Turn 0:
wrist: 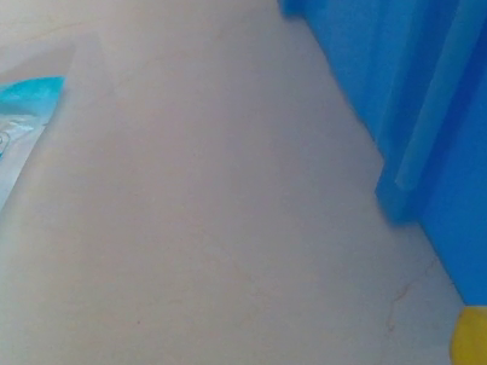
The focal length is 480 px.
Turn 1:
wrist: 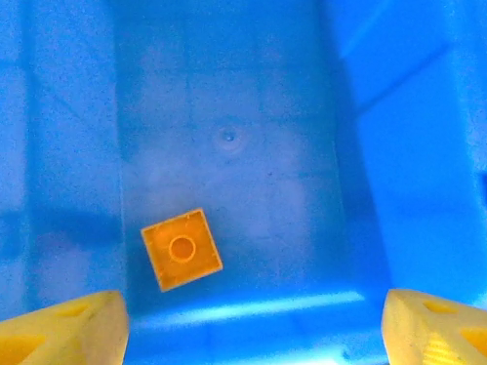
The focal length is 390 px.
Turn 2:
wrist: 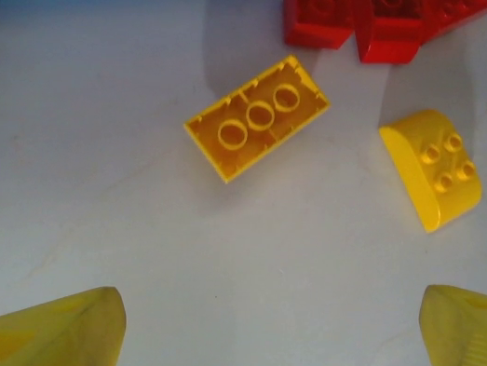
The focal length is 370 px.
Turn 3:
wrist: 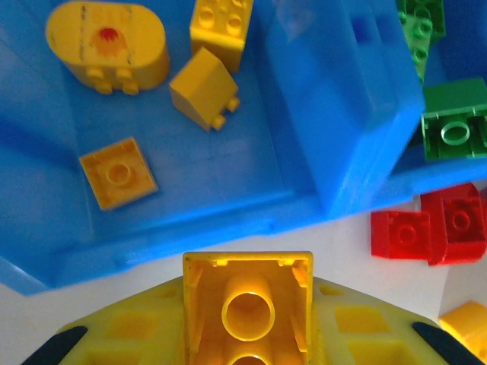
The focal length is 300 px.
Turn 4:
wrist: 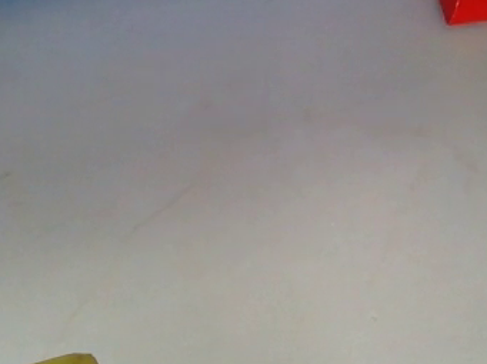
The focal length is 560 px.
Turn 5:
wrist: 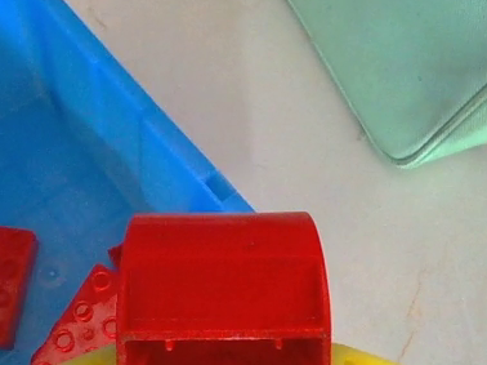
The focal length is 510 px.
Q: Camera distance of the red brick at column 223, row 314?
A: 7.0 centimeters.
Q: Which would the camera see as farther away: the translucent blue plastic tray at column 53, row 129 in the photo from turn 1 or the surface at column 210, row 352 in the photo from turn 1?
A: The surface at column 210, row 352 in the photo from turn 1.
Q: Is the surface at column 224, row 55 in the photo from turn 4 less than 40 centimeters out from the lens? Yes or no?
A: Yes.
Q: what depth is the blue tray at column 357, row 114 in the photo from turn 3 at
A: 10.6 centimeters.
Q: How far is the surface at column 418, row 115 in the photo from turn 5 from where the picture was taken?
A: 31.7 centimeters.
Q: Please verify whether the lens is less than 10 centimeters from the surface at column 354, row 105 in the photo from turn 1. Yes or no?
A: No.
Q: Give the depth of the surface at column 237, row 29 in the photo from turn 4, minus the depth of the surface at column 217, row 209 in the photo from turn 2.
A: 4.2 centimeters.
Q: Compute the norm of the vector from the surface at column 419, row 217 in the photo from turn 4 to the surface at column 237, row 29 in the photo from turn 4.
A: 10.1 centimeters.
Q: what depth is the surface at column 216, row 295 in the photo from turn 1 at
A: 20.9 centimeters.
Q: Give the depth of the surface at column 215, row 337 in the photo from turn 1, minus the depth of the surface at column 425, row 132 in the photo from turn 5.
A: -14.7 centimeters.
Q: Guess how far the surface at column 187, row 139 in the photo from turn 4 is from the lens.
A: 20.6 centimeters.
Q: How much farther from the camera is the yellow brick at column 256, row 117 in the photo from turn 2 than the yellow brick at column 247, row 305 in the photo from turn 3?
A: 8.8 centimeters.
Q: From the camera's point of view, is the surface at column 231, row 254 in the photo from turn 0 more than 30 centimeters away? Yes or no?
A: No.
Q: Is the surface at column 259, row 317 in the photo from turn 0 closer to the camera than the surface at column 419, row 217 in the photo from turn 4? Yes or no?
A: Yes.
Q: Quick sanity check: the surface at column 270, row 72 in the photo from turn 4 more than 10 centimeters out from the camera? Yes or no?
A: Yes.
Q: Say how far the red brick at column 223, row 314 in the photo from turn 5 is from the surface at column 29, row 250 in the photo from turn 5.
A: 24.0 centimeters.
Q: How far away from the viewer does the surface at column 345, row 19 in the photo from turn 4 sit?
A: 22.7 centimeters.
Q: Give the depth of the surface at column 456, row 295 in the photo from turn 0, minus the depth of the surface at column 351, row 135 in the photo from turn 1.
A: -4.0 centimeters.
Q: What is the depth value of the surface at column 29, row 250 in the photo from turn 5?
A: 27.9 centimeters.
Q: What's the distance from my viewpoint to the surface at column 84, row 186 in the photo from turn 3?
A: 18.2 centimeters.
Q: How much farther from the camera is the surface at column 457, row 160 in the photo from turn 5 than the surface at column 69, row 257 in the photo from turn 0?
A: 21.1 centimeters.
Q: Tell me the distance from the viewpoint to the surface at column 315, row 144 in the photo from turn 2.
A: 19.2 centimeters.
